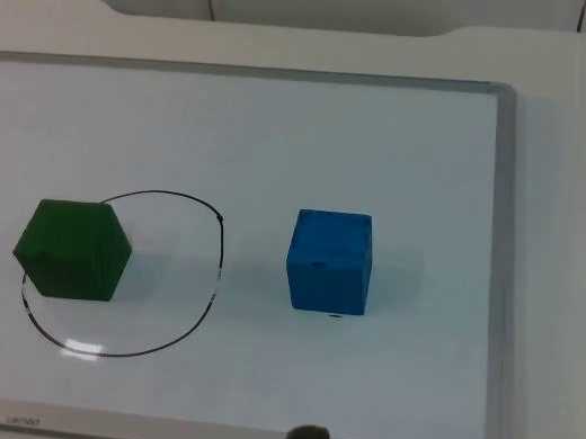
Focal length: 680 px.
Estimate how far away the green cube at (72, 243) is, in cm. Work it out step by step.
Actual size ≈ 6.5 cm
Edges: (69, 297), (76, 202)
Apparent size = √((76 - 69)² + (297 - 202)²) = 95 px
Depth = focal length · actual size / apparent size = 680 · 6.5 / 95 = 46.5 cm
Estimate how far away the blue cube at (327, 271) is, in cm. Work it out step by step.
Actual size ≈ 6.7 cm
Edges: (324, 311), (333, 212)
Apparent size = √((333 - 324)² + (311 - 212)²) = 99 px
Depth = focal length · actual size / apparent size = 680 · 6.7 / 99 = 46.0 cm
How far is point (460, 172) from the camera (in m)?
0.553
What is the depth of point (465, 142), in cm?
57.7
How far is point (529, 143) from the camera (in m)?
0.579
